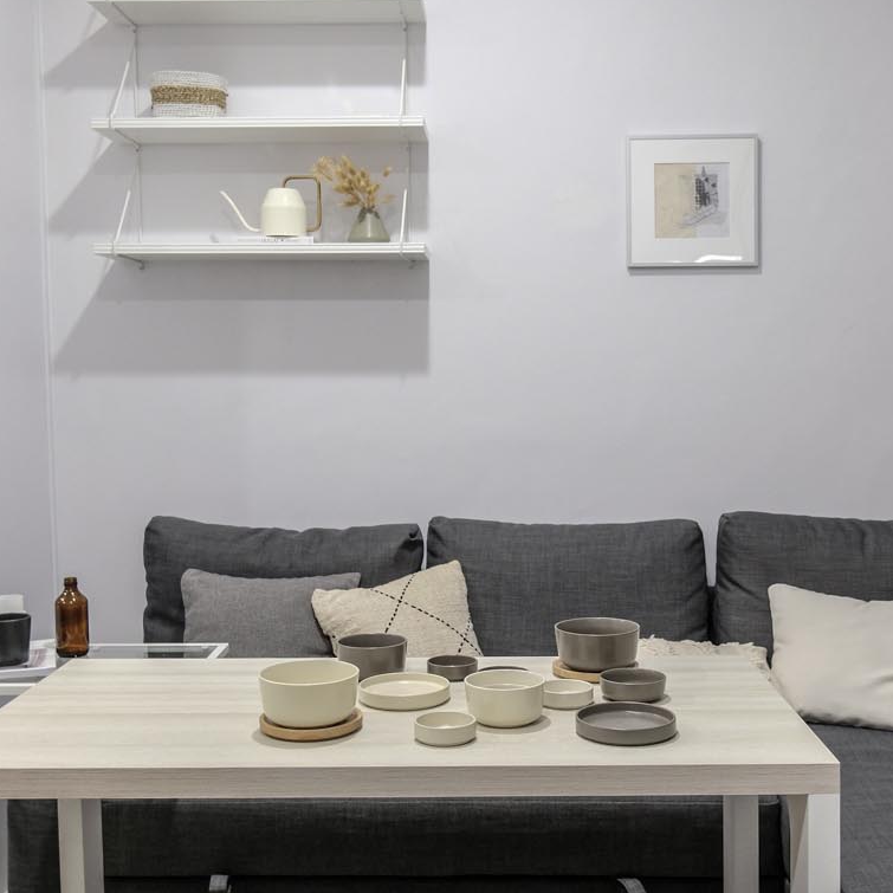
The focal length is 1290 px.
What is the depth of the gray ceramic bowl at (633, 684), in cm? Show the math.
Endpoints: (599, 682), (666, 685)
Physical size ≈ 9.1 cm
Size in the image = √((666 - 599)² + (685 - 682)²) = 67 px
Distance from the camera = focal length × physical size / size in the image = 1290 × 9.1 / 67 = 175.2 cm
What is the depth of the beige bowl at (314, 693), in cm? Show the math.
Endpoints: (259, 693), (358, 693)
Physical size ≈ 12.4 cm
Size in the image = 358 - 259 = 99 px
Distance from the camera = focal length × physical size / size in the image = 1290 × 12.4 / 99 = 161.6 cm
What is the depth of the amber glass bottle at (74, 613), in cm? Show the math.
Endpoints: (70, 576), (73, 658)
Physical size ≈ 17.7 cm
Size in the image = √((73 - 70)² + (658 - 576)²) = 82 px
Distance from the camera = focal length × physical size / size in the image = 1290 × 17.7 / 82 = 278.5 cm
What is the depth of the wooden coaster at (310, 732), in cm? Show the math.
Endpoints: (259, 730), (362, 726)
Physical size ≈ 12.9 cm
Size in the image = √((362 - 259)² + (730 - 726)²) = 103 px
Distance from the camera = focal length × physical size / size in the image = 1290 × 12.9 / 103 = 161.6 cm
